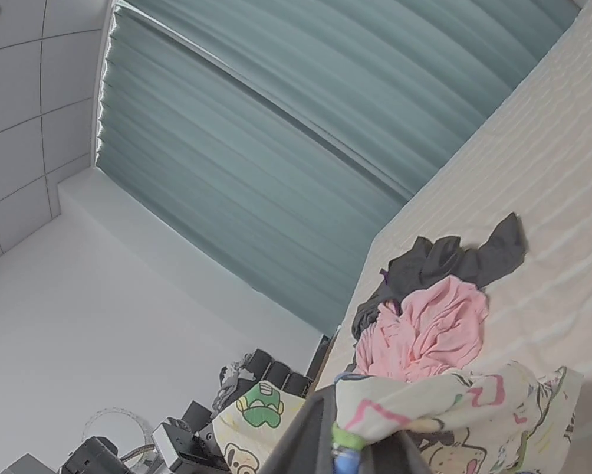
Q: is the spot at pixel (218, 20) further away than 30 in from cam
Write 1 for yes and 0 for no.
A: 1
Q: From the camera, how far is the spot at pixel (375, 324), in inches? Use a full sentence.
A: The distance between the lens and the spot at pixel (375, 324) is 32.3 in.
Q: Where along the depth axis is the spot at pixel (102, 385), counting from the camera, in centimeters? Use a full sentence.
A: The camera sees the spot at pixel (102, 385) at a depth of 205.8 cm.
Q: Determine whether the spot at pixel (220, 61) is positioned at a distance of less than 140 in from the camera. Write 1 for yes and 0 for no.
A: 1
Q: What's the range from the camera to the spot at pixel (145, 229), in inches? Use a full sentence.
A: The distance between the lens and the spot at pixel (145, 229) is 104.7 in.
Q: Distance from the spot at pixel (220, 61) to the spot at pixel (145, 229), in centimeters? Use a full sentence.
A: The distance of the spot at pixel (145, 229) from the spot at pixel (220, 61) is about 163.8 cm.
